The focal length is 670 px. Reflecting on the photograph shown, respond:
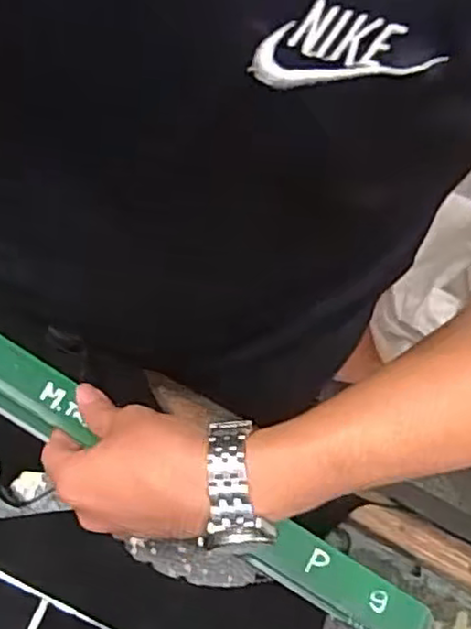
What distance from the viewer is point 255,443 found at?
0.329m

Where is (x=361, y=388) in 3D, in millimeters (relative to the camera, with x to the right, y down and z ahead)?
(60, 38, 336)

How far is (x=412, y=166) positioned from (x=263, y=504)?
6.55 inches

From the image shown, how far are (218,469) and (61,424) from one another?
0.143 metres

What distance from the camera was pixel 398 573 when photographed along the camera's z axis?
0.493 meters

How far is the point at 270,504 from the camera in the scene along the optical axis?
0.326 metres

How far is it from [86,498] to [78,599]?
0.134 metres

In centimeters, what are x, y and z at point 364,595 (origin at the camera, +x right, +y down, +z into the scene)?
(8.3, 18.1, 42.5)

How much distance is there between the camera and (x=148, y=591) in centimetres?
46.0

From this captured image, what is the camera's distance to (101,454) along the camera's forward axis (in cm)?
35.2

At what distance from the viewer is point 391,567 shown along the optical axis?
49.4 centimetres

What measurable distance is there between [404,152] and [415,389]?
12.6 cm

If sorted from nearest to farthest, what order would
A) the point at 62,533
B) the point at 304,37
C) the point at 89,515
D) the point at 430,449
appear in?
the point at 304,37, the point at 430,449, the point at 89,515, the point at 62,533

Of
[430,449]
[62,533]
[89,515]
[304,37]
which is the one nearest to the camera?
[304,37]

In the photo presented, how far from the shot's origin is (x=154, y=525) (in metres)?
0.347

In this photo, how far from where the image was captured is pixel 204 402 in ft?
1.667

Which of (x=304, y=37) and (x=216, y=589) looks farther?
(x=216, y=589)

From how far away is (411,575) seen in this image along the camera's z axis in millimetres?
495

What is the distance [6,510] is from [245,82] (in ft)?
1.176

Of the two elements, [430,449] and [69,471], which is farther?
[69,471]

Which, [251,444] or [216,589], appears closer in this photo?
[251,444]

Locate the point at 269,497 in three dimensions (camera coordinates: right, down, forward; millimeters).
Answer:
(17, 90, 325)

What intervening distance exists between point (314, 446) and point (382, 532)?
7.83 inches
